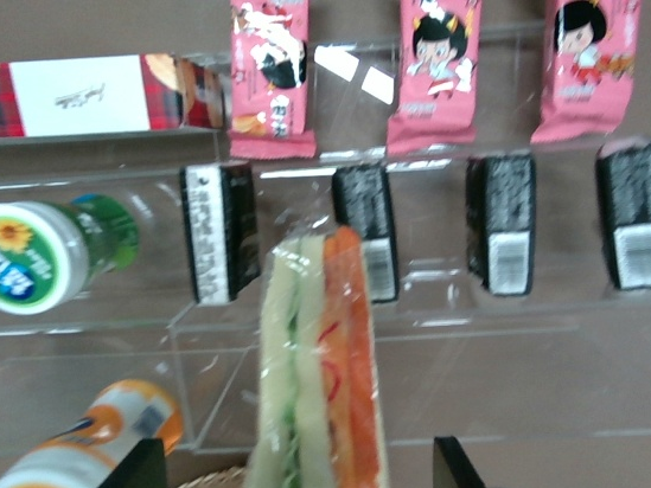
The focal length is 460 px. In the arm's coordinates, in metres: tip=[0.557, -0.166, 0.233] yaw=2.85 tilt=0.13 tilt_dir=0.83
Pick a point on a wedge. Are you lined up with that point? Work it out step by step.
Wedge: at (317, 404)
Where the gripper would land: (312, 400)
Error right in the picture ≈ 0.002 m
Error up in the picture ≈ -0.003 m
Picture right, in the arm's axes = (cos(yaw), sin(yaw)) = (cos(2.85), sin(2.85)) = (-0.958, 0.287)
Picture up, in the arm's axes = (-sin(yaw), cos(yaw)) = (-0.287, -0.958)
Move = error right × picture right + error up × picture up = 0.002 × (-0.958, 0.287) + (-0.003) × (-0.287, -0.958) = (-0.001, 0.003) m
New position = tip + move = (0.557, -0.166) + (-0.001, 0.003) = (0.556, -0.163) m
Length of the move = √((-0.001)² + 0.003²) = 0.003 m
Lined up (within 0.02 m)? 0.003 < 0.02, so yes
